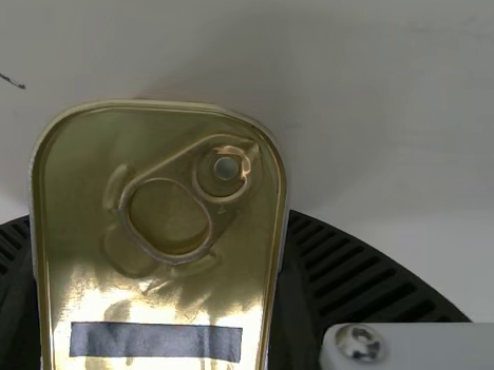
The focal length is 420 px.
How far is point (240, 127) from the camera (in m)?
0.09
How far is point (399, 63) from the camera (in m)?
0.13
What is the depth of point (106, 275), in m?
0.09
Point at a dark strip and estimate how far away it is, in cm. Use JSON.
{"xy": [156, 339], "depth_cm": 9.3}
